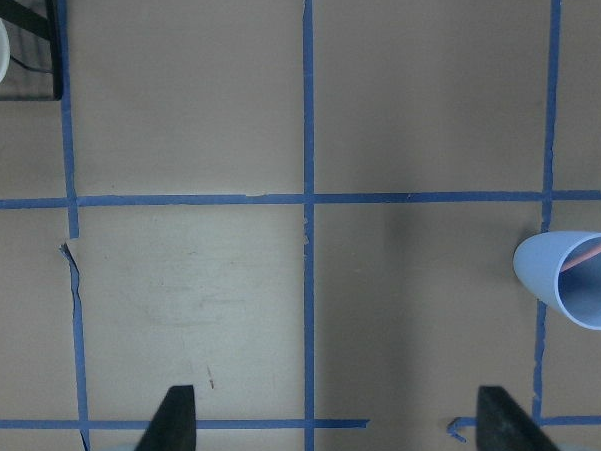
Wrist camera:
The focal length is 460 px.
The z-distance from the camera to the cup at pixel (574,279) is 463 mm.
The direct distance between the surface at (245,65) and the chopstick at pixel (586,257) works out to 373 mm.
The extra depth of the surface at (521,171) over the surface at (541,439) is 353 mm.
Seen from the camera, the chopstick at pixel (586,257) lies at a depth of 431 mm.
